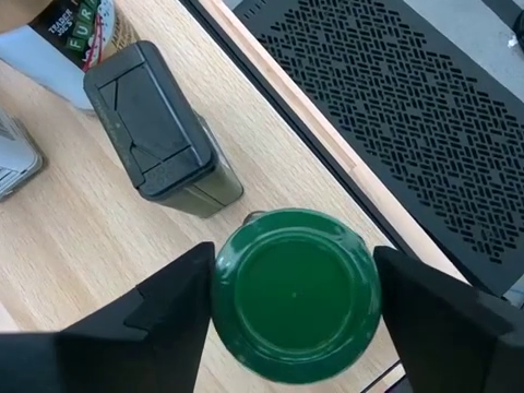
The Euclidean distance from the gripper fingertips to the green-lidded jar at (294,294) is 2 cm.
